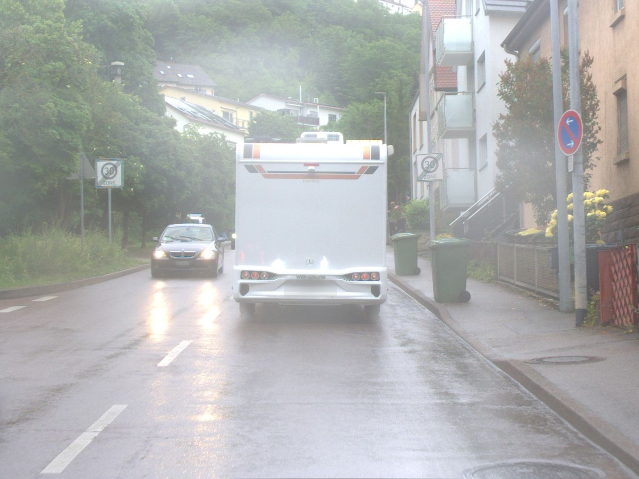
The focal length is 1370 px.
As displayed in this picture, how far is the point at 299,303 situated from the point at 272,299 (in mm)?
378

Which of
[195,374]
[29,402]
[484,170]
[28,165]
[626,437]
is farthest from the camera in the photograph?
[484,170]

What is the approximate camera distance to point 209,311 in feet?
72.8

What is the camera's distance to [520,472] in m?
8.17

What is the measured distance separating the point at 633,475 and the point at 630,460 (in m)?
0.26

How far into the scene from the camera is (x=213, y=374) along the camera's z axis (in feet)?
44.2

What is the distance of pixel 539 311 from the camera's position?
21090 mm

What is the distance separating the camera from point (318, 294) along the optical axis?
19.3m

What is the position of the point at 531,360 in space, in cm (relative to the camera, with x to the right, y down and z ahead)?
(217, 123, 1394)

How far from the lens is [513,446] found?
9113 millimetres

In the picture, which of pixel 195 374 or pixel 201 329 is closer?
pixel 195 374

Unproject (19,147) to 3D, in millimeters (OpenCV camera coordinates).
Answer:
(-6700, -2041, 30607)

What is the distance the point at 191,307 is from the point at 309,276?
15.0 ft

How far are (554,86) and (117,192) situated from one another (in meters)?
27.8

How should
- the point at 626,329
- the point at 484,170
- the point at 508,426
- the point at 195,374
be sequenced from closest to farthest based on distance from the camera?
1. the point at 508,426
2. the point at 195,374
3. the point at 626,329
4. the point at 484,170

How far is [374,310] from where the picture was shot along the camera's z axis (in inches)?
784

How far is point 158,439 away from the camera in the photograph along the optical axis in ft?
31.0

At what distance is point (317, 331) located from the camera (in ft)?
63.0

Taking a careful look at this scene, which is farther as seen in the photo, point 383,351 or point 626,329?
point 383,351

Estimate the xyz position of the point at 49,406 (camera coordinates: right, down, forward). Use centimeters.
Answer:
(-218, 134, 1107)

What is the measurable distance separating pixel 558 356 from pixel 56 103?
17614 mm

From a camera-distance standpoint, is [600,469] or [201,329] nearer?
[600,469]

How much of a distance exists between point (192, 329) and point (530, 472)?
11053 millimetres
